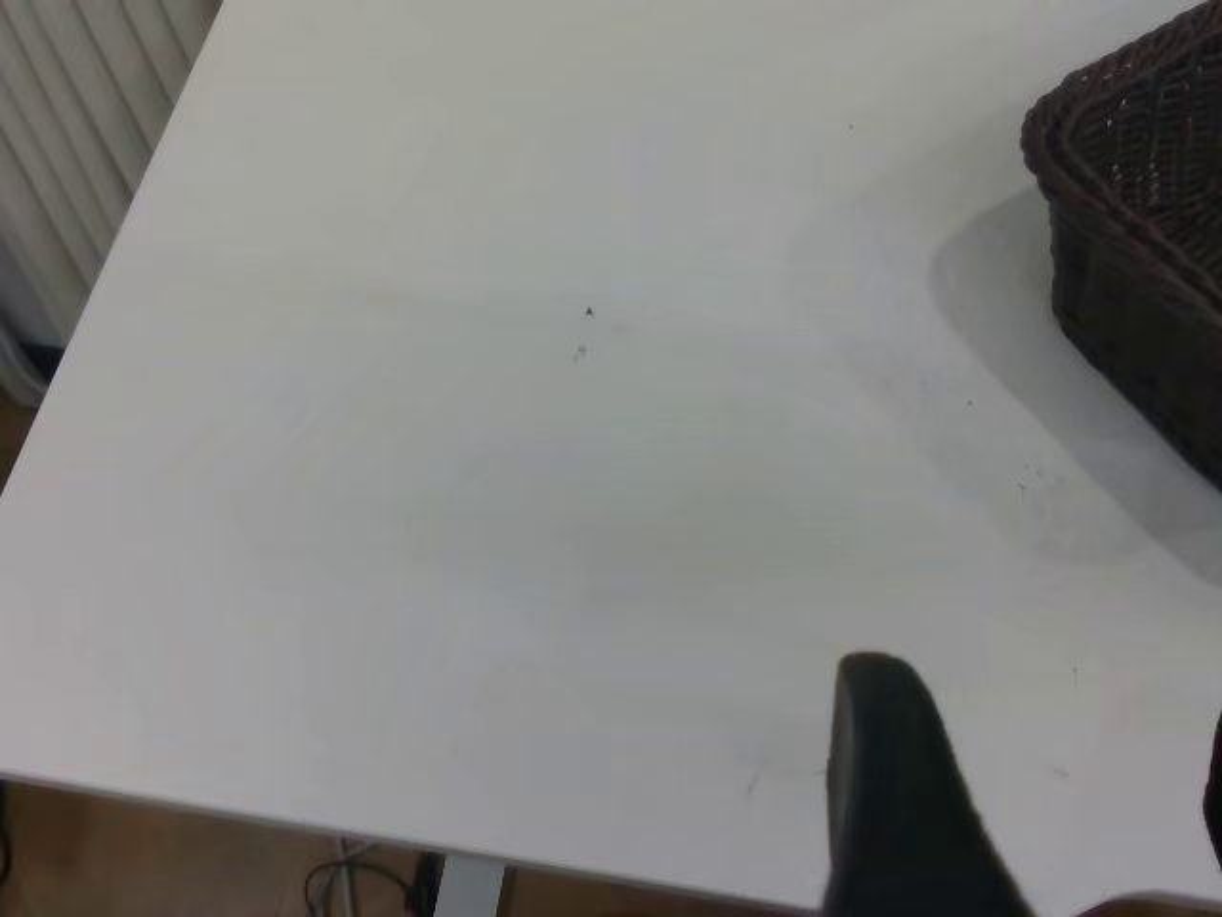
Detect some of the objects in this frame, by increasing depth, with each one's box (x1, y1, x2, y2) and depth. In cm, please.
dark brown wicker basket: [1022, 0, 1222, 487], 49.8 cm
white radiator: [0, 0, 220, 346], 77.7 cm

